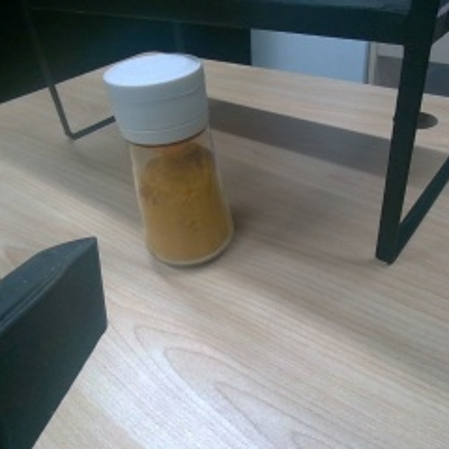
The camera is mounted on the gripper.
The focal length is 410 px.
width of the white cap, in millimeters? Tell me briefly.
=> Measured across, the white cap comes to 61 mm.
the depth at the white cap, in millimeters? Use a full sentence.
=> As far as I can tell, the white cap is 256 mm from the camera.
